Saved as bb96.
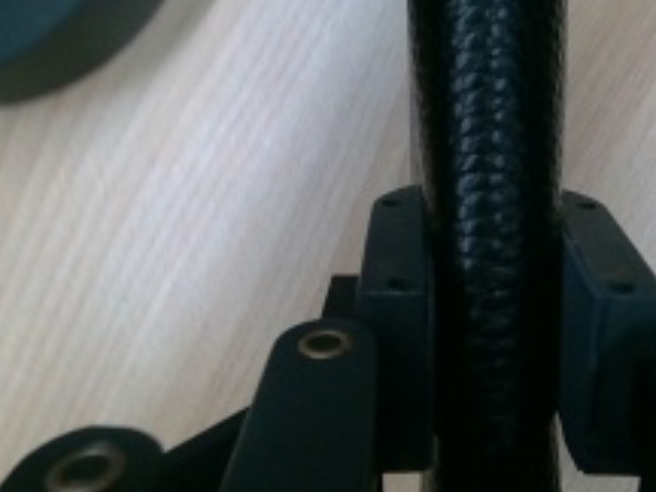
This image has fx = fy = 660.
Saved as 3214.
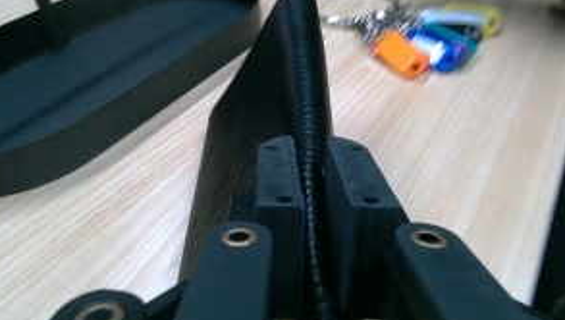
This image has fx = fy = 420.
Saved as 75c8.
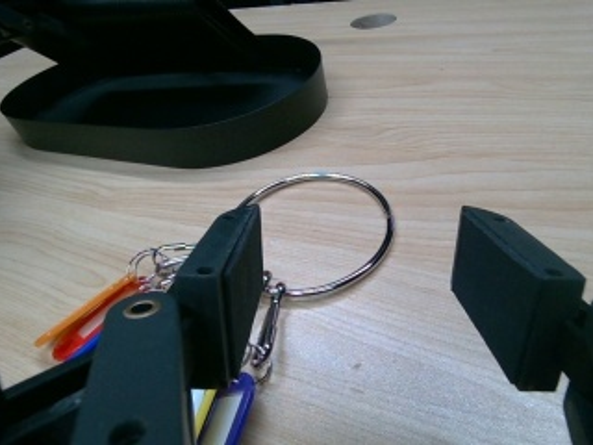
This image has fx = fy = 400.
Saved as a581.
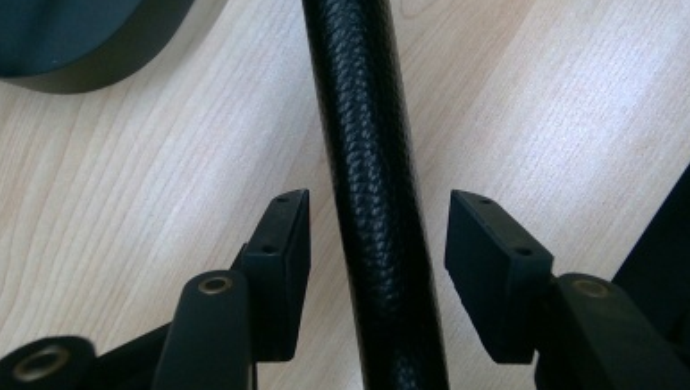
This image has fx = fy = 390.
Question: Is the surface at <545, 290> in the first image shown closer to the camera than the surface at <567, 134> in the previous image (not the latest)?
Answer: yes

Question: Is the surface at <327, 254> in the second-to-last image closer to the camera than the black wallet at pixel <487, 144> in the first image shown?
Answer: no

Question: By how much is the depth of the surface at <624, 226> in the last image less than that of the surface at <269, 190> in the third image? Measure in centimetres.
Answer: 6.3 cm

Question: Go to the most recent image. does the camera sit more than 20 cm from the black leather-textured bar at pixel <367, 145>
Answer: no

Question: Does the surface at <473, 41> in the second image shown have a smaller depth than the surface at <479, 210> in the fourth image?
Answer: no

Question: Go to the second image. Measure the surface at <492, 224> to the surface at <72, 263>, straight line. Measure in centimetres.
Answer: 20.4 cm

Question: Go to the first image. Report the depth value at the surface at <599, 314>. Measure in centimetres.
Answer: 7.3 cm

